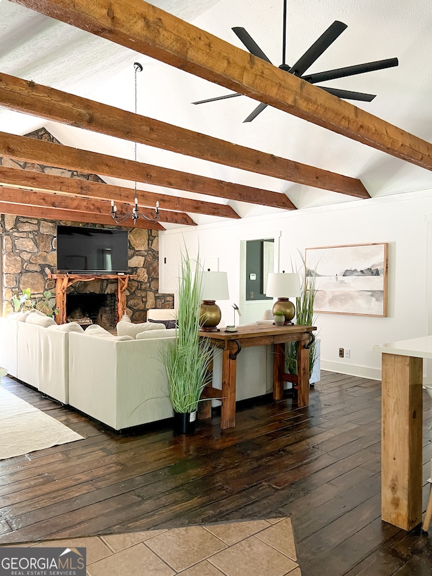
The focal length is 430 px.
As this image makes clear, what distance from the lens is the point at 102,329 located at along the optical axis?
411 cm

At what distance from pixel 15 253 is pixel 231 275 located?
3883 mm

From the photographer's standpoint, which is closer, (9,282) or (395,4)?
(395,4)

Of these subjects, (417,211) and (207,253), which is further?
(207,253)

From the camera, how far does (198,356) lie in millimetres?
3658

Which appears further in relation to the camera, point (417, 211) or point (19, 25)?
point (417, 211)

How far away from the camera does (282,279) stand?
4535 millimetres

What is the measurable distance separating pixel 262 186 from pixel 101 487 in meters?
5.18

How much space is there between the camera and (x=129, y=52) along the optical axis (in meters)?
3.73

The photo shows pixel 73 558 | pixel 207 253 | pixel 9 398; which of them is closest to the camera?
pixel 73 558

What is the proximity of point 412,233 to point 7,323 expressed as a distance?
5.19 metres

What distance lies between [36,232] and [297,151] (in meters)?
5.00

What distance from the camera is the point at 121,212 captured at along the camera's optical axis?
314 inches

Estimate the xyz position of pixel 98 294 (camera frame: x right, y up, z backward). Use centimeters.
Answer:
(-238, -14, -876)

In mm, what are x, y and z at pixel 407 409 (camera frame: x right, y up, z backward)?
(997, -633, -2240)

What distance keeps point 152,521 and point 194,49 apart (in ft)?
7.90

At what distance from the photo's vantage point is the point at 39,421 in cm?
377

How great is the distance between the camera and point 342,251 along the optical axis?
19.6 ft

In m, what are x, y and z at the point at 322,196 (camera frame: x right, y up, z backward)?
(1.57, 1.33, -6.30)

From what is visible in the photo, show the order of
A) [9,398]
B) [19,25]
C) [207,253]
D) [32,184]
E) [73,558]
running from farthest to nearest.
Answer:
[207,253] → [32,184] → [9,398] → [19,25] → [73,558]

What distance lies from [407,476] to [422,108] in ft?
11.7

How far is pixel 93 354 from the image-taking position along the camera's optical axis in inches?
146

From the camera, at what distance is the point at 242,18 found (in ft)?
13.2
